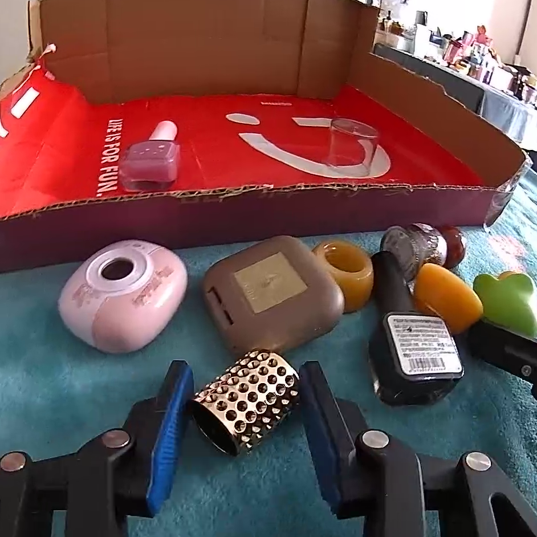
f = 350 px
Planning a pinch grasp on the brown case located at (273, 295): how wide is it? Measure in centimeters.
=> 4.9 centimeters
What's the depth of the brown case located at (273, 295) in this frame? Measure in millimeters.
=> 133 millimeters
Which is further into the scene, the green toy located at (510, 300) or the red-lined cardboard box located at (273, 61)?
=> the red-lined cardboard box
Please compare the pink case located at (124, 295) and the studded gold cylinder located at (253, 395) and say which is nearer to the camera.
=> the studded gold cylinder
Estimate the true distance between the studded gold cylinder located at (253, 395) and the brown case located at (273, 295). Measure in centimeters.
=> 4.4 centimeters
